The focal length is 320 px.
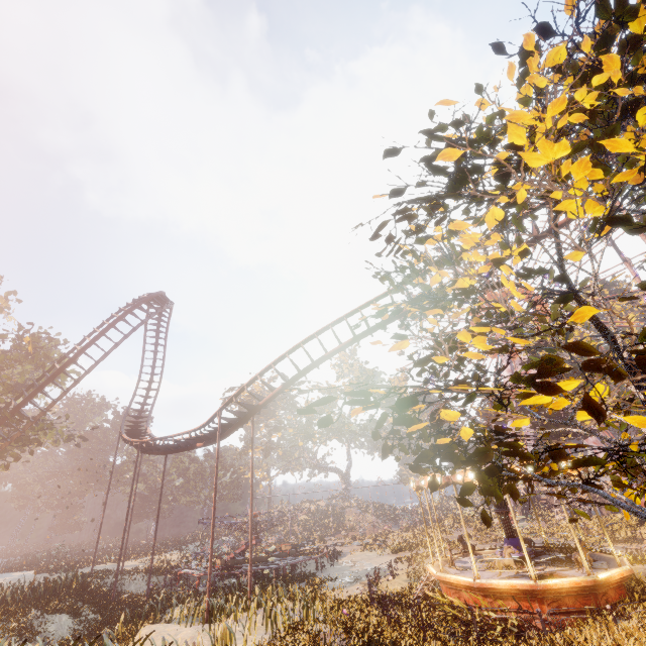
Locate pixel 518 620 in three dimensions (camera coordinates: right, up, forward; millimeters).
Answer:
(6689, -10181, 11062)

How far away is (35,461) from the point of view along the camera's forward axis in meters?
67.4

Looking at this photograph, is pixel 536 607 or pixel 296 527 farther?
pixel 296 527

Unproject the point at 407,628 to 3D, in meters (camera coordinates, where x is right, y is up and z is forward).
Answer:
(3.31, -11.98, 12.67)

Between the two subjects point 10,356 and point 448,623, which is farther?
point 10,356

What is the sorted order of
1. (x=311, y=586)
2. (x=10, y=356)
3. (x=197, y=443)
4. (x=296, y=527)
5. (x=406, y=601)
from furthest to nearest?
1. (x=296, y=527)
2. (x=10, y=356)
3. (x=197, y=443)
4. (x=311, y=586)
5. (x=406, y=601)

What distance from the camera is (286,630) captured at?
10500mm

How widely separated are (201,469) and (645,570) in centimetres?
8182

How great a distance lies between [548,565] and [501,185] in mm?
17600

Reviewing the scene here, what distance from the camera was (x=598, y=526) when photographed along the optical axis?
2936 cm

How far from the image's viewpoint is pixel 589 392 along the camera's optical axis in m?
2.20

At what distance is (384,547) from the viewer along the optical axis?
102 ft

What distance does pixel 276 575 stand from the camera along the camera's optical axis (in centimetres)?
2283

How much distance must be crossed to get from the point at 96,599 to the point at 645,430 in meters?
27.9

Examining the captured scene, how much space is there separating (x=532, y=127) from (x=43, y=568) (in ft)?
166

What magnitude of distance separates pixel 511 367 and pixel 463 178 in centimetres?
5206

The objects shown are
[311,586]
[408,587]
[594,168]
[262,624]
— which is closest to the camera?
[594,168]

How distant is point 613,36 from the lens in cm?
285

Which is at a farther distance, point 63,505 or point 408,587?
point 63,505

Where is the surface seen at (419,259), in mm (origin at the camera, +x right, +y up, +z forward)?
(1205, 789, 4039)

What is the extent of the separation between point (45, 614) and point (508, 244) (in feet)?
78.3

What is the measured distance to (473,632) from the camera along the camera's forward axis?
11.4 meters

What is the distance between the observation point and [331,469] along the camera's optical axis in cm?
6044
